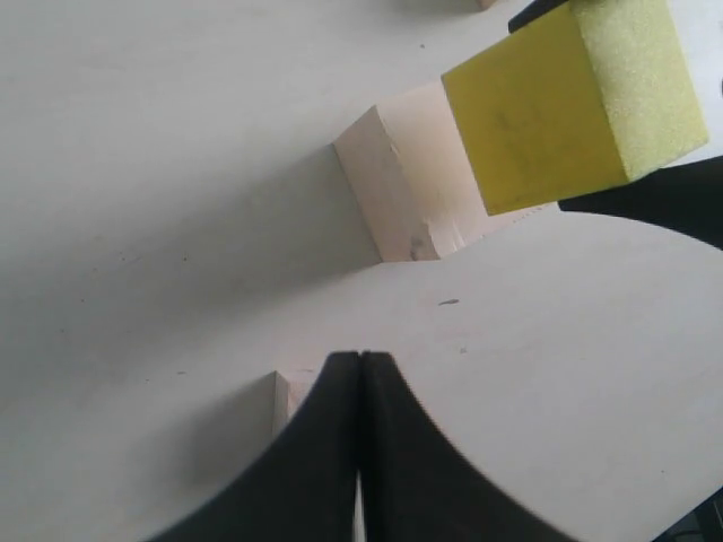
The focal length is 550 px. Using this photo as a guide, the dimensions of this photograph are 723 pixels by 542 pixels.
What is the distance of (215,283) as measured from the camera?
1.015ft

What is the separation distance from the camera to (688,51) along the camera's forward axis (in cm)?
41.9

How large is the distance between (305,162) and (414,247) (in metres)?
0.09

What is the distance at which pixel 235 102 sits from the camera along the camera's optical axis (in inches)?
12.52

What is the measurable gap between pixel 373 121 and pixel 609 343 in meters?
0.24

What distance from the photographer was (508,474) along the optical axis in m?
0.36

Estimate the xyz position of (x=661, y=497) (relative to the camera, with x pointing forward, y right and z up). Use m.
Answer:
(0.392, 0.211, -0.175)

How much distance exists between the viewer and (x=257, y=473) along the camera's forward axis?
72mm

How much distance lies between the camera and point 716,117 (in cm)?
42.4

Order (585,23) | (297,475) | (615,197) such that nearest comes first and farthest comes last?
1. (297,475)
2. (585,23)
3. (615,197)

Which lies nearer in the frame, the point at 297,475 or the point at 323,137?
the point at 297,475

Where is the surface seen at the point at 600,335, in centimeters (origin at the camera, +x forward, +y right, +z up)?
(38.3, 16.5, -6.2)

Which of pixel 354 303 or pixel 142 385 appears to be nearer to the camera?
pixel 142 385

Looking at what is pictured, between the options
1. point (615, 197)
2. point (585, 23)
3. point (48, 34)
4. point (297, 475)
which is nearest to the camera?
point (297, 475)

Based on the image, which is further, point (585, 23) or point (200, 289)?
point (200, 289)

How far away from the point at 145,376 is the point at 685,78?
27.4 centimetres

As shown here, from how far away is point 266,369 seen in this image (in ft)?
1.03

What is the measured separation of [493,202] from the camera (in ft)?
0.71

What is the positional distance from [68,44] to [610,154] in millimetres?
272

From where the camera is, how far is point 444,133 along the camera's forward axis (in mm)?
268

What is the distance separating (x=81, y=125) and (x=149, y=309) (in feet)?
0.34

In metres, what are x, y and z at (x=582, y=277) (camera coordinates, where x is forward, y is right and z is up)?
(0.381, 0.152, -0.021)

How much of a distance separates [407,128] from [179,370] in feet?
0.58
